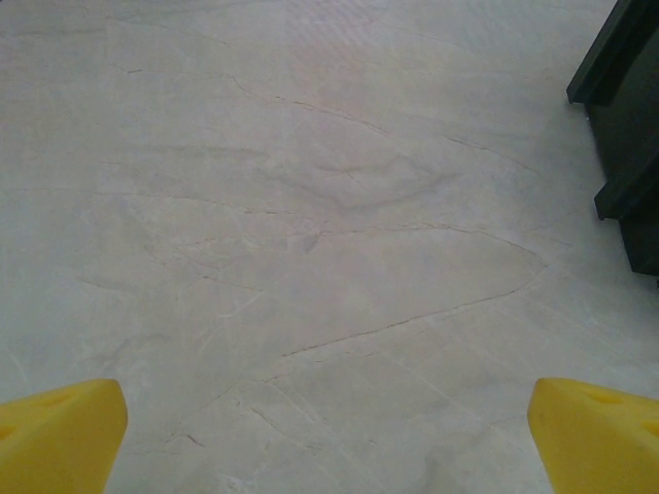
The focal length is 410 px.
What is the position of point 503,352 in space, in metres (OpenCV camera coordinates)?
(0.067, 0.039, 0.151)

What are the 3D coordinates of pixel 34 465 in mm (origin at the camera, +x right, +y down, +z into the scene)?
(-48, 36, 66)

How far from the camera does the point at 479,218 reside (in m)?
0.189

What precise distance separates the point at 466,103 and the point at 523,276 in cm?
12.1

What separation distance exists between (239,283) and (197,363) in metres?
0.036

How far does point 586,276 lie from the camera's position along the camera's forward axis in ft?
0.560

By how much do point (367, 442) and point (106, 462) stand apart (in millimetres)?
78

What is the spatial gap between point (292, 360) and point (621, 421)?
0.102 meters

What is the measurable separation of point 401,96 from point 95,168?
17.6cm

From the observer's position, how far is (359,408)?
13.9 cm

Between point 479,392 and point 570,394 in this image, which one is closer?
point 570,394

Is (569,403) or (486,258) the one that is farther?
(486,258)

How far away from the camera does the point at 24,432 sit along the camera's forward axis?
66 millimetres

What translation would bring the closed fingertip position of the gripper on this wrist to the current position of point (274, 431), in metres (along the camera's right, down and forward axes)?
(-0.017, 0.026, 0.041)

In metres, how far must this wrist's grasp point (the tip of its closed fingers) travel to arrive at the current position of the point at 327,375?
0.053

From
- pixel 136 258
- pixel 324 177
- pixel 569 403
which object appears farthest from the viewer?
pixel 324 177

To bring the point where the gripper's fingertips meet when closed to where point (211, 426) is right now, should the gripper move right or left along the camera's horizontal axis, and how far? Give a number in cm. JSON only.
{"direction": "left", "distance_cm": 3.8}

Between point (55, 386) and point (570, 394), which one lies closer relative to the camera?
point (570, 394)

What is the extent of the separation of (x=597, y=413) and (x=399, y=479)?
0.074m

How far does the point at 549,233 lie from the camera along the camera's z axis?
0.184 m

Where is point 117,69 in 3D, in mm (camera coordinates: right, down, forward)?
(-132, -115, 257)

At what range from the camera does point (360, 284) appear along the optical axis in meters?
0.167

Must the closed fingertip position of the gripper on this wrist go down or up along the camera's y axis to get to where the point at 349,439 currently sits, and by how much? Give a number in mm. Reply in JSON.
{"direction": "down", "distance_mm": 28}

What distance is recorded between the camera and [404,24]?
0.296m

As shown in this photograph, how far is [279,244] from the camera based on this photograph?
0.179 m

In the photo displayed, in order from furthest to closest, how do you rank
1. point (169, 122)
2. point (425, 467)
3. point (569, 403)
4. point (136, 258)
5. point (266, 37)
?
1. point (266, 37)
2. point (169, 122)
3. point (136, 258)
4. point (425, 467)
5. point (569, 403)

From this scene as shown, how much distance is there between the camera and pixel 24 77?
0.251 meters
